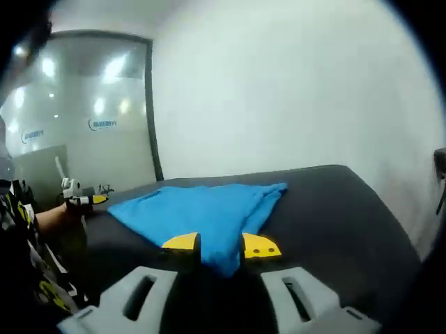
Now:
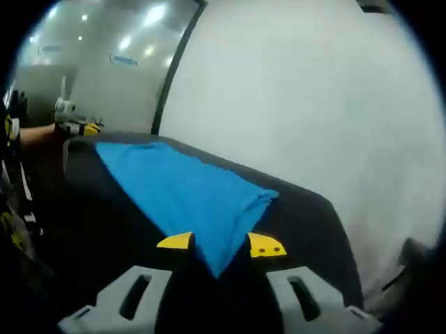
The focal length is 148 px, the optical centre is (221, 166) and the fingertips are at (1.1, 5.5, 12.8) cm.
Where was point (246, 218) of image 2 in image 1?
[254, 218]
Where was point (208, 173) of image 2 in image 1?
[212, 193]
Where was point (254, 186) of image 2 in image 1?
[258, 187]
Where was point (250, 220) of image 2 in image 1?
[259, 218]
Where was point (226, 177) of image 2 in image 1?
[229, 190]
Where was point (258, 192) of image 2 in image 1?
[264, 190]
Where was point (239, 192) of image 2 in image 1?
[243, 198]
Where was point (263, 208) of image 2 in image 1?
[272, 203]
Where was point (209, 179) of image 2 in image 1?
[212, 200]
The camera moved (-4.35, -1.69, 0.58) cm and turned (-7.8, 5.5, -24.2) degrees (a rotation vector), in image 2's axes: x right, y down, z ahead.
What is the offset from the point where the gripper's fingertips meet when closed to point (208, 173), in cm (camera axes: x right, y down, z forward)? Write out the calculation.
Same point in image 1: (212, 193)
Lens distortion: small
Without the rotation = (212, 193) rotated by (7.8, -5.5, 24.2) degrees = (192, 164)
Disparity in x = 192 - 208 = -16 px
Pixels from centre = 192 - 221 = -29 px
Depth = (focal length · move right - pixels from centre · move ahead) / disparity = (148 · (-4.35) - (-29) · 0.58) / (-16) = (-643.8 - (-16.82)) / (-16) = -626.98 / (-16) = 39.2 cm
Right of the camera = (x - centre x) · depth / focal length = (208 - 221) · 39.2 / 148 = -3.4 cm
Down from the camera = (y - centre y) · depth / focal length = (173 - 166) · 39.2 / 148 = 1.9 cm
From the fingertips = (right, down, depth) - fingertips = (-3.4, 1.9, 39.2) - (1.1, 5.5, 12.8) = (-4.5, -3.6, 26.4) cm
Between the fingers? no
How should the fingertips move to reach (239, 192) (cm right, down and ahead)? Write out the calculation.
Same point in image 1: (243, 198)
Lens distortion: small
Without the rotation = (243, 198) rotated by (7.8, -5.5, 24.2) degrees = (218, 181)
Disparity in x = 218 - 239 = -21 px
Pixels from centre = 218 - 221 = -3 px
Depth = (focal length · move right - pixels from centre · move ahead) / disparity = (148 · (-4.35) - (-3) · 0.58) / (-21) = (-643.8 - (-1.74)) / (-21) = -642.06 / (-21) = 30.6 cm
Right of the camera = (x - centre x) · depth / focal length = (239 - 221) · 30.6 / 148 = 3.7 cm
Down from the camera = (y - centre y) · depth / focal length = (192 - 166) · 30.6 / 148 = 5.4 cm
From the fingertips = (right, down, depth) - fingertips = (3.7, 5.4, 30.6) - (1.1, 5.5, 12.8) = (2.6, -0.1, 17.8) cm
Between the fingers? no
